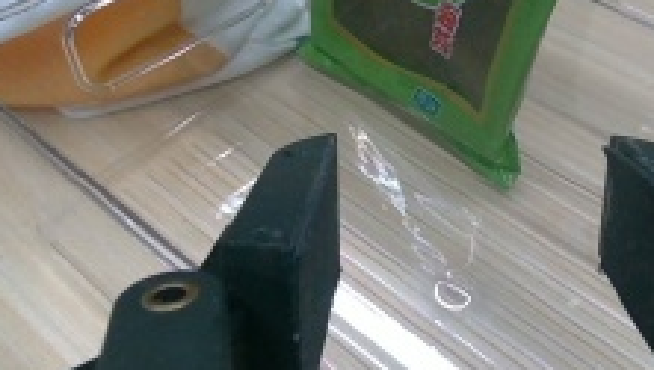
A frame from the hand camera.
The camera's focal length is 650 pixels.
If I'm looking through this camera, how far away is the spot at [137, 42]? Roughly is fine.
Around 0.25 meters

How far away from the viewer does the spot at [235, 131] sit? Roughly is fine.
Around 0.27 meters

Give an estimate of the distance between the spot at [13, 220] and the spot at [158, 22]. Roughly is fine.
Around 0.09 meters

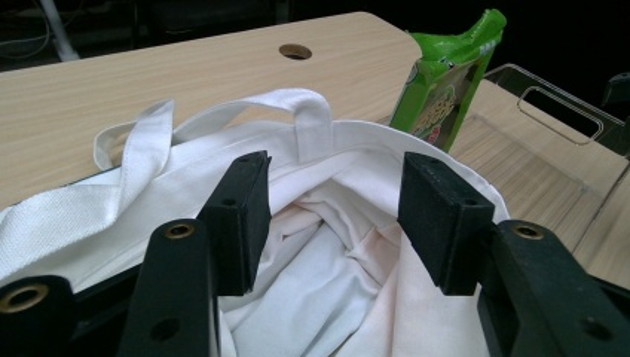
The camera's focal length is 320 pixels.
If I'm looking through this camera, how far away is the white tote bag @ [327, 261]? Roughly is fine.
Around 0.24 meters

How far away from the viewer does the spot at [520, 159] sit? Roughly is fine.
Around 0.39 meters

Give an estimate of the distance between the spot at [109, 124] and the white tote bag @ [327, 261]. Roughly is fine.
Around 0.25 meters

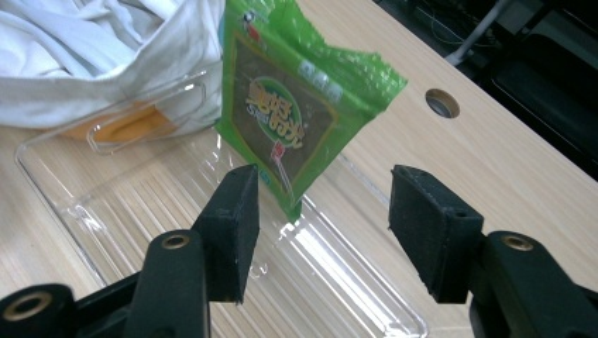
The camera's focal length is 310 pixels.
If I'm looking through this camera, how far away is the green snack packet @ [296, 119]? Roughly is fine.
Around 0.19 meters

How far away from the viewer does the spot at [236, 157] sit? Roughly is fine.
Around 0.28 meters

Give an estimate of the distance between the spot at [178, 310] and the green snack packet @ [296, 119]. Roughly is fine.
Around 0.15 meters

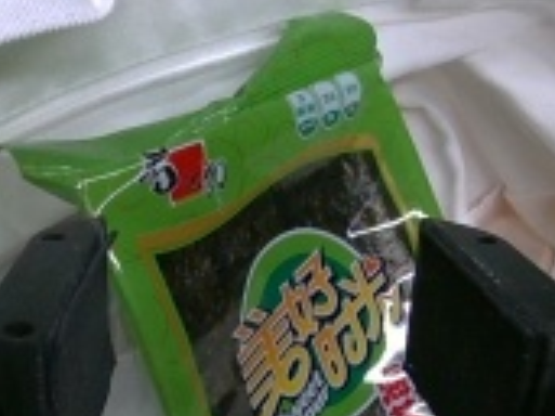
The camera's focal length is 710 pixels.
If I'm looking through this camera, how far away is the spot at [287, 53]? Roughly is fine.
Around 0.18 meters

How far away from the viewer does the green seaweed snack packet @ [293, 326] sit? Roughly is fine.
Around 0.17 meters

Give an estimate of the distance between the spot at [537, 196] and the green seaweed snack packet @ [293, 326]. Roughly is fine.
Around 0.13 meters

